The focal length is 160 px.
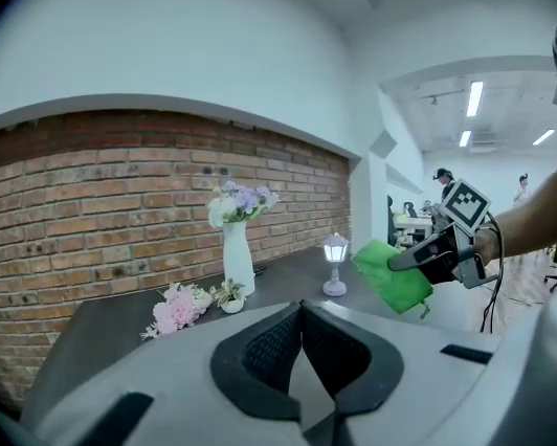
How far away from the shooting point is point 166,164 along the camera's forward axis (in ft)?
1.744

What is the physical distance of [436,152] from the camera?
3294 millimetres

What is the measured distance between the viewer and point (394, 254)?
0.240m

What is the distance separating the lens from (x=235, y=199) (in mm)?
440

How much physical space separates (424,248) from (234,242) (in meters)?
0.458

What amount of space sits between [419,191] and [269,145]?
4.656 m

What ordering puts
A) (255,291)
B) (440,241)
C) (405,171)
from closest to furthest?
1. (440,241)
2. (255,291)
3. (405,171)

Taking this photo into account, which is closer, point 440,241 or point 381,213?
point 440,241

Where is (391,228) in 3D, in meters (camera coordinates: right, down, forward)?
(1.273, 0.065, 1.554)

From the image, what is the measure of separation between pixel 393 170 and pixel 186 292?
7.455ft

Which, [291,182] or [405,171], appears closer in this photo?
[291,182]

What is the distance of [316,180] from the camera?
1011 millimetres

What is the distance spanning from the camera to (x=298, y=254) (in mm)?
867

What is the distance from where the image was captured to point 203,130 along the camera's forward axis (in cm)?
59.6

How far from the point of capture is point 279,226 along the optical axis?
2.791 ft

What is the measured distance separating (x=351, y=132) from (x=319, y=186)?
0.515 meters

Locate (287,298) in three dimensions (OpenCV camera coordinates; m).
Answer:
(0.024, 0.227, 0.449)
